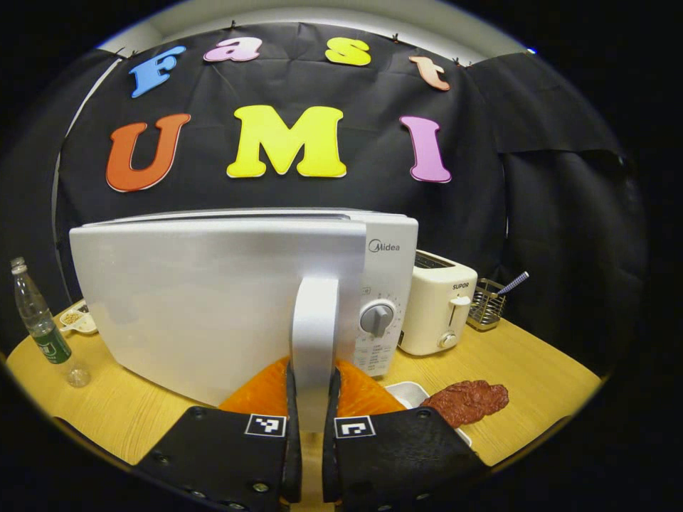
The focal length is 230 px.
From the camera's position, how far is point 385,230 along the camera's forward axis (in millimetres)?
201

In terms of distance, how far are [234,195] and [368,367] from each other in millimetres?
555

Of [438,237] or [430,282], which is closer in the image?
[430,282]

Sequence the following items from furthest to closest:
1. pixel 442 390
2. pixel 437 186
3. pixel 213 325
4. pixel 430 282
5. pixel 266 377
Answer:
pixel 437 186 > pixel 430 282 > pixel 442 390 > pixel 213 325 > pixel 266 377

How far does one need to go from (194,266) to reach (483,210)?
902 millimetres

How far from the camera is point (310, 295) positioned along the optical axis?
107 millimetres

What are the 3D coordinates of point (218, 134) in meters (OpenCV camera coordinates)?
(-0.342, -0.404, 0.498)

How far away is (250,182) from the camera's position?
55.3 centimetres

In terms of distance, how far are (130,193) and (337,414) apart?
754mm

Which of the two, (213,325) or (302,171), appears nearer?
(213,325)

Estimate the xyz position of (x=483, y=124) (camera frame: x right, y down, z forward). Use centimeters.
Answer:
(63.2, -63.4, 67.6)

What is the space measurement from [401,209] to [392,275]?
48.9cm

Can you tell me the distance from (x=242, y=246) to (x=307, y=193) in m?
0.522

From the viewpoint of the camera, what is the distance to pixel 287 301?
0.120 m

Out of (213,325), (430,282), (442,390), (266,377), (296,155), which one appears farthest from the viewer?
(296,155)

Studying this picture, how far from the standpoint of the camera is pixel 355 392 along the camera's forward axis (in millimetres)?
88

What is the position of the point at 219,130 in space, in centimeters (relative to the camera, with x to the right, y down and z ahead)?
(-34.2, -42.1, 49.7)

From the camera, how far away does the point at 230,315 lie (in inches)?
4.76

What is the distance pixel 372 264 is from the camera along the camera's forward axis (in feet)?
0.684

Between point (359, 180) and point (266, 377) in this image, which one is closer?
point (266, 377)

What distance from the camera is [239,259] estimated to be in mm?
113

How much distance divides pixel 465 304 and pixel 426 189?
0.496 metres

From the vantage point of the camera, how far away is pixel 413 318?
31.2 cm
